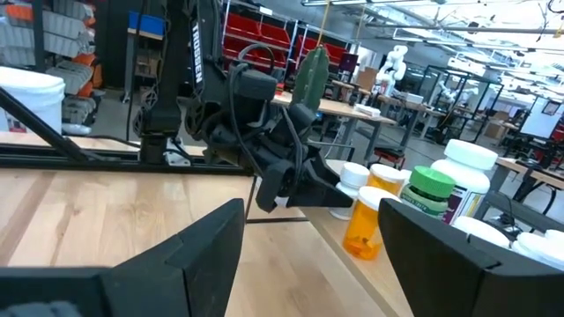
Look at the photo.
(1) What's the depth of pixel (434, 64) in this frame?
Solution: Approximately 522.0 centimeters.
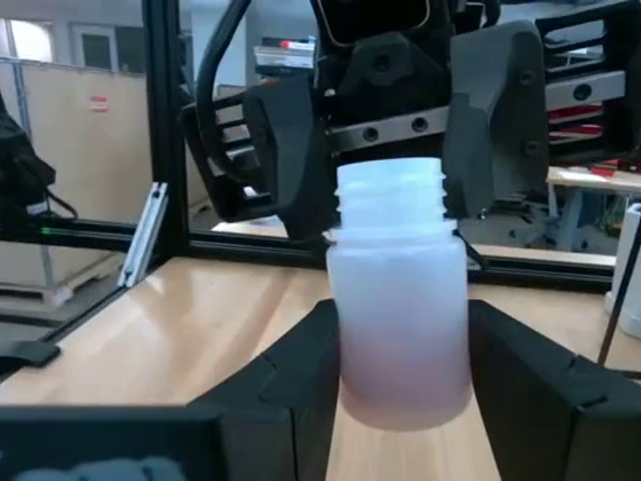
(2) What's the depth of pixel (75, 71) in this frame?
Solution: Approximately 219.7 centimeters.
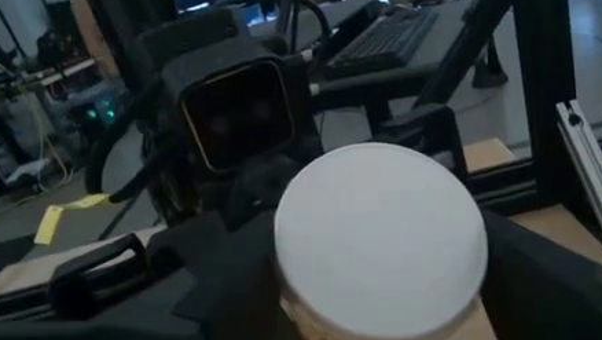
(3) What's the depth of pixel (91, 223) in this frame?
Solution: Approximately 296.8 centimeters.
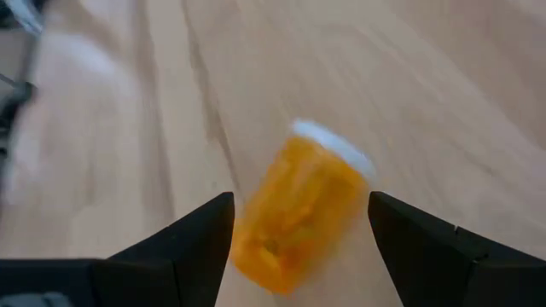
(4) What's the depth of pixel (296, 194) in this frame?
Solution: Approximately 11.6 centimeters.
